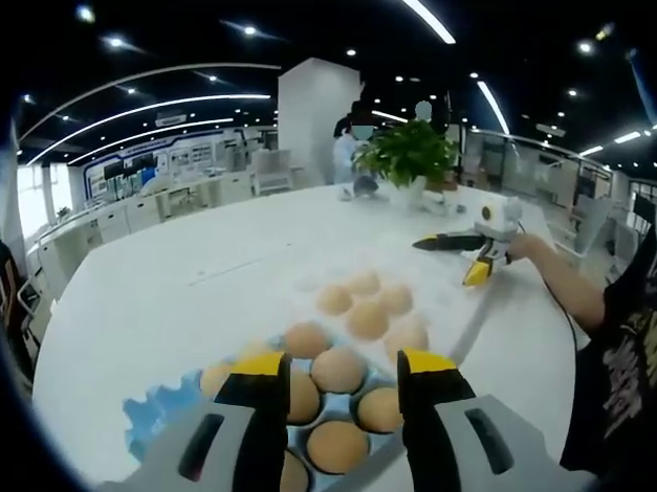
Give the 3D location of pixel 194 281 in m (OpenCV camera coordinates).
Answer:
(-0.255, 0.065, 0.362)

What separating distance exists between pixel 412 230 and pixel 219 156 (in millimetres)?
5817

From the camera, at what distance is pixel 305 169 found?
9.935ft

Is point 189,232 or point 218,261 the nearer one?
point 218,261

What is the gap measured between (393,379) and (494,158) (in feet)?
20.95

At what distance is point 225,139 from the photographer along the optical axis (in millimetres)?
4912

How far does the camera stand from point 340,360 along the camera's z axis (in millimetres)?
162

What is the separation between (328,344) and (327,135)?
3.37 metres

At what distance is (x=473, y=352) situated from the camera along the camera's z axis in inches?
7.80

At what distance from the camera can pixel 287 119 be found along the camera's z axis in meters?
3.25

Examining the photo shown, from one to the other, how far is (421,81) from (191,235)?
14.926ft

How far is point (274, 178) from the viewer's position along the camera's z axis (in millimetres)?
2698

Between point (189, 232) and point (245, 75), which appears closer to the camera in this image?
point (189, 232)

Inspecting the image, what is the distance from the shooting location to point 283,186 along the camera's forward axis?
9.155 ft

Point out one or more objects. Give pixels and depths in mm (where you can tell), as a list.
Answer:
- white tray (310,278): 315 mm
- large round white table (183,277): 372 mm
- blue egg tray (152,414)
- potted green plant (409,152): 649 mm

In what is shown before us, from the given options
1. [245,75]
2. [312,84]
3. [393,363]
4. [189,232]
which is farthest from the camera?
[245,75]

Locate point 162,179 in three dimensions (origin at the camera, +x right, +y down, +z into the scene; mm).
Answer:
(-1963, -789, 1997)

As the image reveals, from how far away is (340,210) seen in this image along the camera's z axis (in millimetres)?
763
